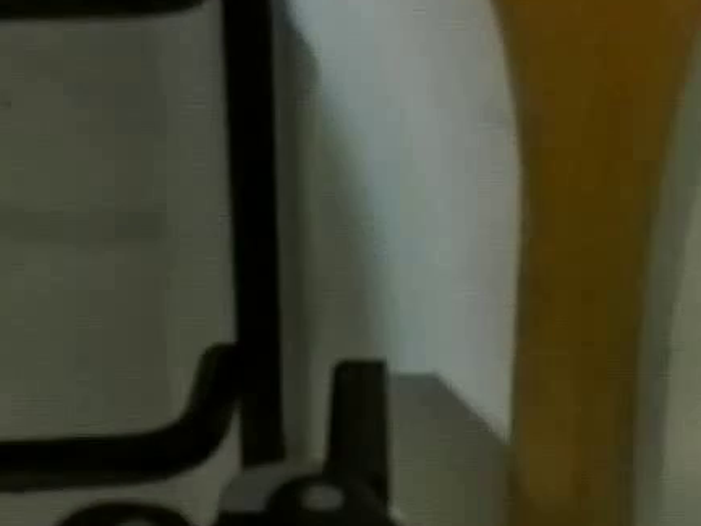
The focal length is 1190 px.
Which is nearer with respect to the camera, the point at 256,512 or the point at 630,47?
the point at 256,512

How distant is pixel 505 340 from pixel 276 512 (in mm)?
67

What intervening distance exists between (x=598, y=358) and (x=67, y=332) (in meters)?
0.085

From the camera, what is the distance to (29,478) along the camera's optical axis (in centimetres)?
14.8

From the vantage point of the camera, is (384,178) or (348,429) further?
(384,178)

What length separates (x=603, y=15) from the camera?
0.158 meters

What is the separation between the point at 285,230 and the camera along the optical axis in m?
0.172

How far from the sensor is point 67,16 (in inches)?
5.22

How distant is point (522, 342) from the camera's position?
0.176 m

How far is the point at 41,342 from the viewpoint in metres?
0.195

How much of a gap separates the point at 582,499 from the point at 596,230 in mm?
43

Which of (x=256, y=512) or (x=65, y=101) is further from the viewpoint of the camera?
(x=65, y=101)

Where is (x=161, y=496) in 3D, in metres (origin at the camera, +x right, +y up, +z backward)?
(-0.032, -0.039, -0.196)

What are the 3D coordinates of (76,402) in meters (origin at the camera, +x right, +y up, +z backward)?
(-0.046, -0.023, -0.198)

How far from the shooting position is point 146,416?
0.198 metres

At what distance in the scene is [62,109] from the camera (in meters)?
0.182

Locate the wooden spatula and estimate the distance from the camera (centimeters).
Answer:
(593,76), 16.0 centimeters

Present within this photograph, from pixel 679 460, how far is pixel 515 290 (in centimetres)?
4.2
